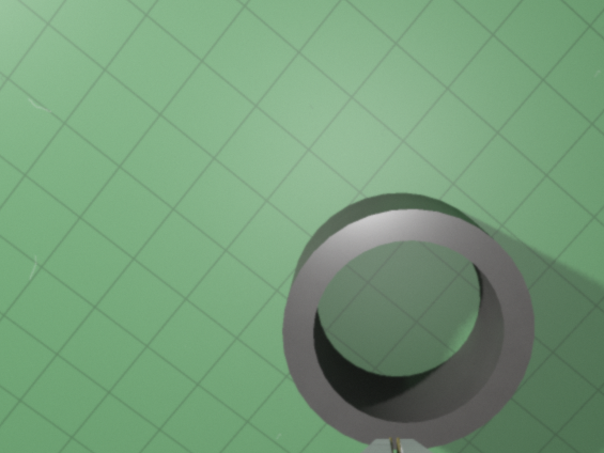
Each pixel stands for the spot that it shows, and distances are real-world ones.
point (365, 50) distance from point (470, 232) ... 95 millimeters
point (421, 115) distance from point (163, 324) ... 153 millimeters
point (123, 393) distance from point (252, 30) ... 179 millimeters
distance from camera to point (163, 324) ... 324 millimeters
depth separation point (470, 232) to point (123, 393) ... 72 millimeters
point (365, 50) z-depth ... 296 millimeters
